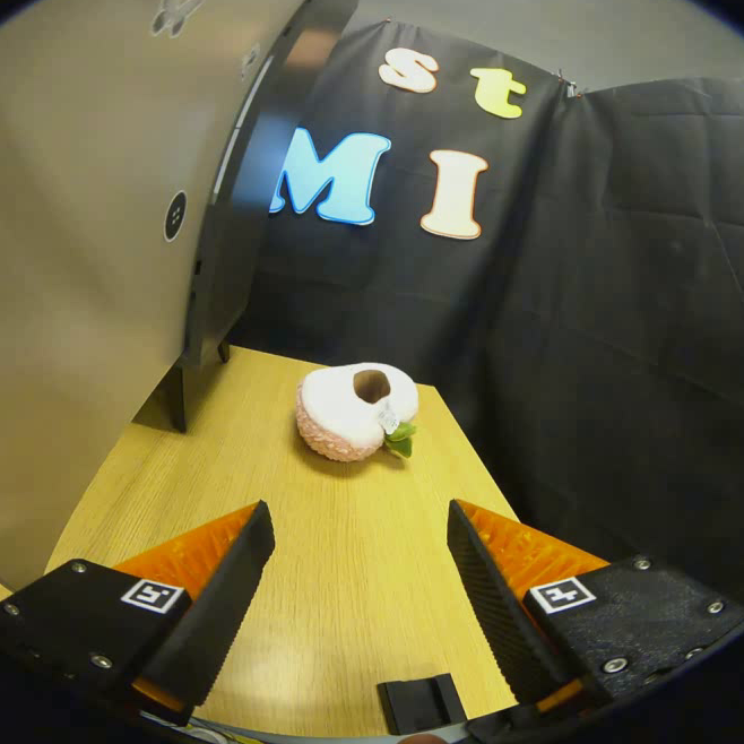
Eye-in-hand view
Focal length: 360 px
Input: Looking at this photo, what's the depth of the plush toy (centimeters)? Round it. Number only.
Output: 44
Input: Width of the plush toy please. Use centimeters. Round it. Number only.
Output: 17
